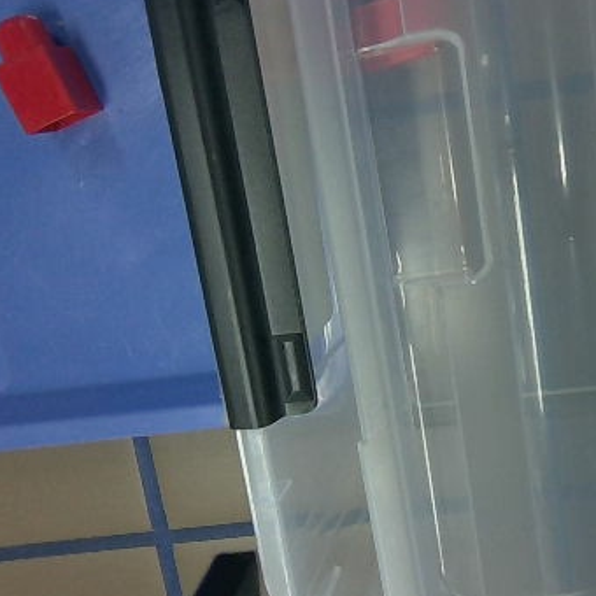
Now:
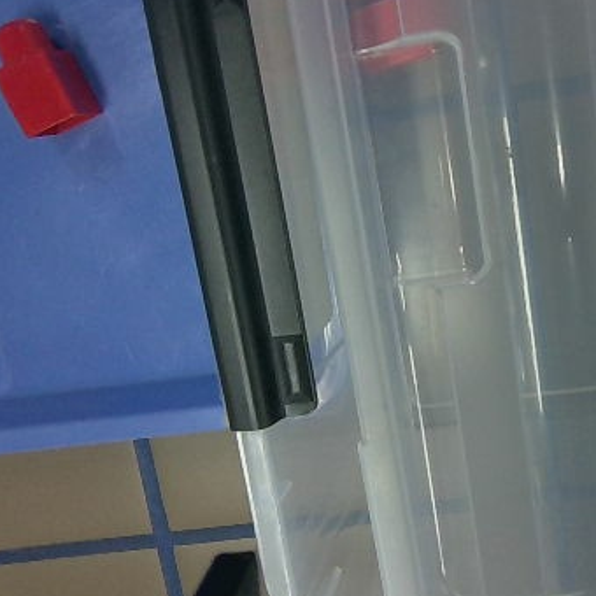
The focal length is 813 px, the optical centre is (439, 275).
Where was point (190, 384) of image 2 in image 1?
[189, 382]
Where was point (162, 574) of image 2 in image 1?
[161, 572]
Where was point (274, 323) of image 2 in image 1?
[274, 321]
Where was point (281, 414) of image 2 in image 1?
[281, 413]
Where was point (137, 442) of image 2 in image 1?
[136, 440]
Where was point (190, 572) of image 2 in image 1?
[189, 571]
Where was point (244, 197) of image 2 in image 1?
[244, 194]
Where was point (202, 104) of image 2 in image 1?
[203, 101]
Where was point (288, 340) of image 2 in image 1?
[288, 339]
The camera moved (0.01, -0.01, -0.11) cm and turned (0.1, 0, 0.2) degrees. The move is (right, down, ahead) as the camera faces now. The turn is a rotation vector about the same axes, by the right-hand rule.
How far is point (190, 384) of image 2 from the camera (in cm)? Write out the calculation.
In image 1: (189, 382)
Lens distortion: small
With the camera's turn undone = (189, 382) rotated by (-0.1, 0, -0.2) degrees = (189, 384)
Shift in x = 189 − 190 = -1 px, too small to triangulate
Estimated depth ≈ 47.3 cm
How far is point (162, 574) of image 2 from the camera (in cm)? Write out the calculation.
In image 1: (161, 572)
Lens distortion: small
With the camera's turn undone = (161, 572) rotated by (-0.1, 0, -0.2) degrees = (162, 575)
Shift in y = 575 − 574 = 1 px, too small to triangulate
Estimated depth ≈ 50.9 cm
